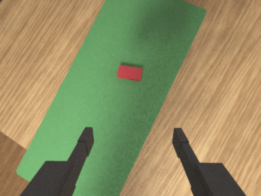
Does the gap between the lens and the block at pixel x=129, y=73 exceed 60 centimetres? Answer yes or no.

No.

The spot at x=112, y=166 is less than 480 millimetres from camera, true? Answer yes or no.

Yes.

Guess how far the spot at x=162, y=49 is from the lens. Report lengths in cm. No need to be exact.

38

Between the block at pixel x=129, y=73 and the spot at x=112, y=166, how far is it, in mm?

245

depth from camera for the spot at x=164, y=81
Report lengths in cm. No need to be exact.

38

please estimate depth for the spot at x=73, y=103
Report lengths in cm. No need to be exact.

39

